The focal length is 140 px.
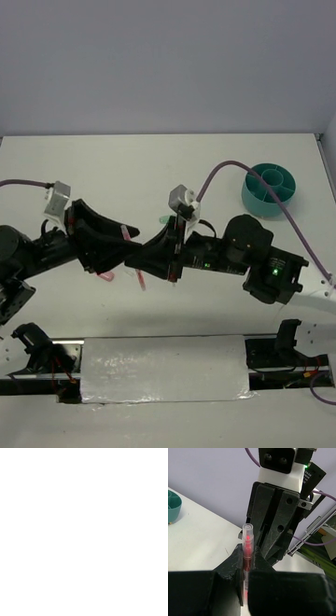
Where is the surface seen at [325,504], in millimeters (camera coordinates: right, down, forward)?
(388, -146, 708)

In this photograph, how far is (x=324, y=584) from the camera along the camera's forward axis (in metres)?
0.03

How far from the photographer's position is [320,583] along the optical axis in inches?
1.26

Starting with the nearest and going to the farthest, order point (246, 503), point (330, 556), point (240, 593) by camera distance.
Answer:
1. point (240, 593)
2. point (246, 503)
3. point (330, 556)

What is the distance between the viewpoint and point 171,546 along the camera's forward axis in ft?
1.73

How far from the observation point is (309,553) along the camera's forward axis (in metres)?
2.92

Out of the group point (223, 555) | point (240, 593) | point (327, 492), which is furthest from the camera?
point (327, 492)

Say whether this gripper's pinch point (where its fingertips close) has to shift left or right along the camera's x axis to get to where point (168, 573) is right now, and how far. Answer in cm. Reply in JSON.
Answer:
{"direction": "left", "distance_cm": 1.8}

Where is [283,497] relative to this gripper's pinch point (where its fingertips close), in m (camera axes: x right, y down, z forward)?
(0.039, -0.058, 0.008)

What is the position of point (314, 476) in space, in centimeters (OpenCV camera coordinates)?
(9.7, -8.6, 21.1)

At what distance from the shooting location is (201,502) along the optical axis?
84.1 cm

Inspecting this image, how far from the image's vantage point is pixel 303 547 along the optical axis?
3.00 metres

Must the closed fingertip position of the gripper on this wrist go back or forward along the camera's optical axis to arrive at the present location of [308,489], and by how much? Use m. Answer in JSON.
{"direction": "forward", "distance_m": 0.071}

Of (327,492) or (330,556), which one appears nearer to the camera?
(327,492)

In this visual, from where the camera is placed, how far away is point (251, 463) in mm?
677

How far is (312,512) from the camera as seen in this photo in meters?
0.75

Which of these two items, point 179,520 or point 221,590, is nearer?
point 221,590

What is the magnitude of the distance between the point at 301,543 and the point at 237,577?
2.765 ft

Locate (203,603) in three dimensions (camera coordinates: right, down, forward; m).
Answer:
(-0.012, 0.018, 0.034)

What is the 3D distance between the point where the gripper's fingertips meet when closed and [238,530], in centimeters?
67.0

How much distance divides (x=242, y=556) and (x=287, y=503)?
0.287ft

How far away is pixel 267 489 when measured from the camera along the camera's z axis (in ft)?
0.53

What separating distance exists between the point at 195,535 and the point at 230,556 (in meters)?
0.57

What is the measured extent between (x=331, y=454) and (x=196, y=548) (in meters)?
0.71

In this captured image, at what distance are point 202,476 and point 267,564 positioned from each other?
31.30 inches

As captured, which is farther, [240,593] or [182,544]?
[182,544]
